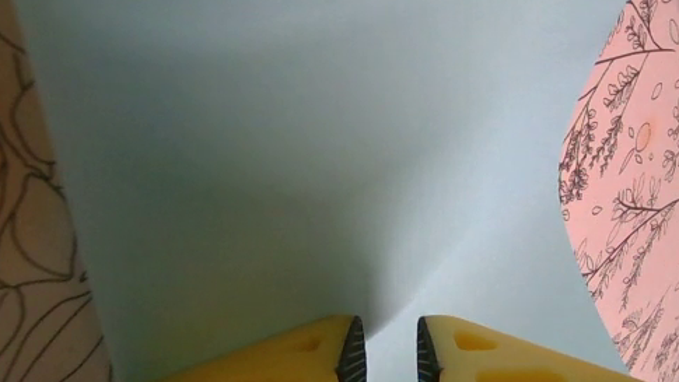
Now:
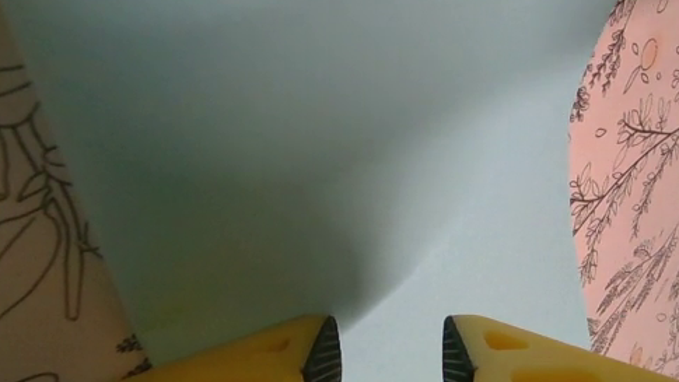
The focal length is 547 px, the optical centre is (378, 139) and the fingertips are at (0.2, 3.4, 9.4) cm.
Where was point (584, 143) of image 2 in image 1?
[581, 220]
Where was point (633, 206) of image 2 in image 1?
[623, 279]
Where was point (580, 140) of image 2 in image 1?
[577, 217]
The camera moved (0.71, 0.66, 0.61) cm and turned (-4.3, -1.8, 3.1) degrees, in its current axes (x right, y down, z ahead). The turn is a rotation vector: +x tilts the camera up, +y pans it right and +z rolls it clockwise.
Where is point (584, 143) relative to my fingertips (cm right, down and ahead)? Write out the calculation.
In image 1: (581, 220)
Lens distortion: small
Without the rotation = (581, 220) rotated by (4.3, 1.8, -3.1) degrees = (602, 168)
Shift in y = 168 - 143 = 25 px
Pixels from centre = 168 - 139 = 29 px
Depth = (focal length * move down - pixels from centre * move ahead) / shift = (547 * 0.66 - 29 * 0.61) / 25 = (361.02 - 17.69) / 25 = 343.33 / 25 = 13.7 cm
Right of the camera = (x - centre x) * depth / focal length = (584 - 378) * 13.7 / 547 = 5.2 cm
Down from the camera = (y - centre y) * depth / focal length = (143 - 139) * 13.7 / 547 = 0.1 cm
Offset = (right, down, depth) - fingertips = (5.2, 0.1, 13.7) - (0.2, 3.4, 9.4) = (5.0, -3.3, 4.3) cm
Between the fingers? no
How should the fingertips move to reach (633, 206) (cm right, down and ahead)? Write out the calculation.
In image 1: (623, 279)
Lens distortion: small
Without the rotation = (623, 279) rotated by (4.3, 1.8, -3.1) degrees = (646, 224)
Shift in y = 224 - 206 = 18 px
Pixels from centre = 224 - 139 = 85 px
Depth = (focal length * move down - pixels from centre * move ahead) / shift = (547 * 0.66 - 85 * 0.61) / 18 = (361.02 - 51.85) / 18 = 309.17 / 18 = 17.2 cm
Right of the camera = (x - centre x) * depth / focal length = (633 - 378) * 17.2 / 547 = 8.0 cm
Down from the camera = (y - centre y) * depth / focal length = (206 - 139) * 17.2 / 547 = 2.1 cm
Offset = (right, down, depth) - fingertips = (8.0, 2.1, 17.2) - (0.2, 3.4, 9.4) = (7.8, -1.3, 7.8) cm
Between the fingers? no
